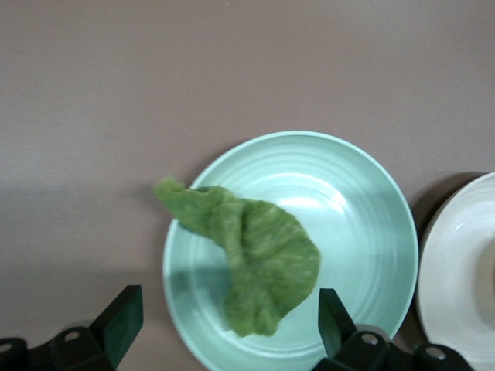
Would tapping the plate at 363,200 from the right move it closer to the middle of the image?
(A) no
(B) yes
B
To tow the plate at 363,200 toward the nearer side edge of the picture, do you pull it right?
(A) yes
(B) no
A
